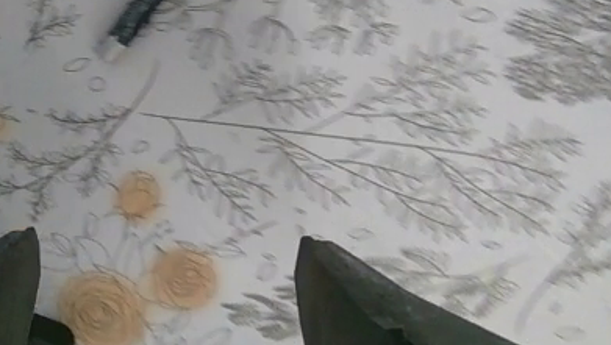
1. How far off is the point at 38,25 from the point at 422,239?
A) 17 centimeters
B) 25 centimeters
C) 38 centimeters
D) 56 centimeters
A
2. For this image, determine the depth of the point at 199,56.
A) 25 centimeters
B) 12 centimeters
A
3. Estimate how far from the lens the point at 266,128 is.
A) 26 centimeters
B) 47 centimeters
A
